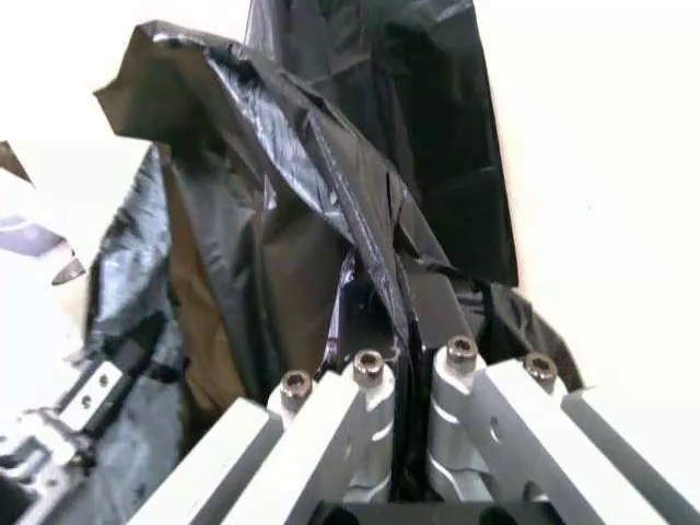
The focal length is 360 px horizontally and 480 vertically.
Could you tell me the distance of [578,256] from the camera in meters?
0.407

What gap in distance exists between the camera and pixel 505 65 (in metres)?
0.354

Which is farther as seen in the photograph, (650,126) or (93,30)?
(93,30)

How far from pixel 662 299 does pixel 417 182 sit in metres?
0.303

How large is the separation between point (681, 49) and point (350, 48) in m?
0.301

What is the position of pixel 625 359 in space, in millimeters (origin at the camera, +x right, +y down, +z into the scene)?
(355, 91, 442)

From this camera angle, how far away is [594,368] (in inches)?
18.04

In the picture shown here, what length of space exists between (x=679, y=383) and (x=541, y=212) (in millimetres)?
253

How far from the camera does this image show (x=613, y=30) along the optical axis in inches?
12.62

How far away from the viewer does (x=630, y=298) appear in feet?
1.344

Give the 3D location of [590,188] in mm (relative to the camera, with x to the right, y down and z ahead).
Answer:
(263, -60, 376)

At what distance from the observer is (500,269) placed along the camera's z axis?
40.4 cm

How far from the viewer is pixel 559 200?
1.276 ft

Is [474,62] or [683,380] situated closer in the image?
[474,62]

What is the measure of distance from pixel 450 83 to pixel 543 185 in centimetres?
14.0

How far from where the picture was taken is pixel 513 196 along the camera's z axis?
1.315ft

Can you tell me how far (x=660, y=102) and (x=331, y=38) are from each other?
0.319 m

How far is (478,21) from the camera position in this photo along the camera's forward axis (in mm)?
347

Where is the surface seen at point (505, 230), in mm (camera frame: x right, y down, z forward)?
(178, -28, 391)

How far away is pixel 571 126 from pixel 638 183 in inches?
3.33
